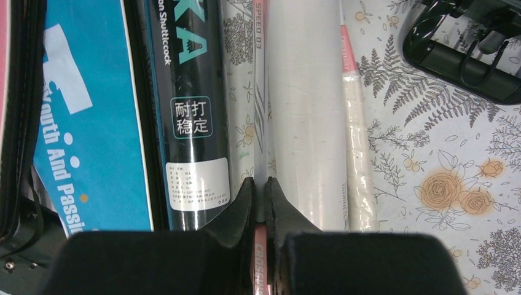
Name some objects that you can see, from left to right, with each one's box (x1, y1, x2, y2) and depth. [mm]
1. black plastic part: [0, 198, 66, 295], 325 mm
2. black shuttlecock tube: [145, 0, 232, 230], 210 mm
3. white plastic tube: [267, 0, 347, 230], 210 mm
4. white plastic tube: [340, 1, 379, 232], 274 mm
5. black plastic part: [403, 0, 521, 104], 242 mm
6. black plastic part: [479, 6, 521, 54], 218 mm

